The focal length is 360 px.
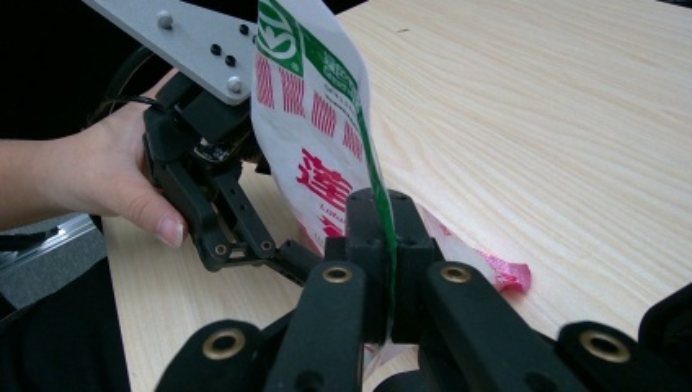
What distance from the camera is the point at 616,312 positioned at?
19.3 cm

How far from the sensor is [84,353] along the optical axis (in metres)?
0.276

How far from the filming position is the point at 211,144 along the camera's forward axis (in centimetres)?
17.4

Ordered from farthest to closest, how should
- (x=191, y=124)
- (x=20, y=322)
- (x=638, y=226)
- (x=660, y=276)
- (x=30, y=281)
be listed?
(x=30, y=281), (x=20, y=322), (x=638, y=226), (x=660, y=276), (x=191, y=124)

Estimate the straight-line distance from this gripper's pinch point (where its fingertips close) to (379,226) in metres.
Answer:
0.023

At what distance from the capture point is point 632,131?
0.900ft

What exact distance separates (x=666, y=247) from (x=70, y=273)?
1349 millimetres

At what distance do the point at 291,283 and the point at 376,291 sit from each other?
0.561ft

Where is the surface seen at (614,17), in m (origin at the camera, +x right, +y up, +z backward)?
(0.290, 0.192, -0.379)

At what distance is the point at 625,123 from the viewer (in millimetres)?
281

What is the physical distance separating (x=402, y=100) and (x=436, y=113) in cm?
3.9

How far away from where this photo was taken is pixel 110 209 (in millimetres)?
196

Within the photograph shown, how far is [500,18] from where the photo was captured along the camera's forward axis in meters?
0.416

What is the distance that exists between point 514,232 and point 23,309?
40.1 cm

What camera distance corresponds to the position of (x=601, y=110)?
0.966 ft

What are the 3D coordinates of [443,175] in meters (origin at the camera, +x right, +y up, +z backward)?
(0.076, 0.016, -0.277)

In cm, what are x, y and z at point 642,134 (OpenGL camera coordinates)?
(22.8, 4.7, -27.1)

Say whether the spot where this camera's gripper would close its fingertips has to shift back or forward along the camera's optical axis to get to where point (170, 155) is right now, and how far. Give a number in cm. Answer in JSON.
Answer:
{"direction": "forward", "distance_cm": 6.0}

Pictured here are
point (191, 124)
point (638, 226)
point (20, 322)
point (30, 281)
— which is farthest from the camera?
point (30, 281)

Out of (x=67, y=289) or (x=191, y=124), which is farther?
(x=67, y=289)

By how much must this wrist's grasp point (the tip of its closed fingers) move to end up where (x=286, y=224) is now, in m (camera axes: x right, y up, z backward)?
(-0.054, -0.016, -0.160)

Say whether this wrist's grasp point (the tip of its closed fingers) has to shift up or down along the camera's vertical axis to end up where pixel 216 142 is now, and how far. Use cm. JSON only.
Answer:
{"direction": "up", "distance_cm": 3.2}

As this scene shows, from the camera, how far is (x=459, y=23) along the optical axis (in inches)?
16.70

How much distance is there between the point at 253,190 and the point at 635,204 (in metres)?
0.279

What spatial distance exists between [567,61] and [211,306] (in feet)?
1.263

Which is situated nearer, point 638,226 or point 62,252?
point 638,226

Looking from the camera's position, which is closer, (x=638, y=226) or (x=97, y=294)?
(x=638, y=226)
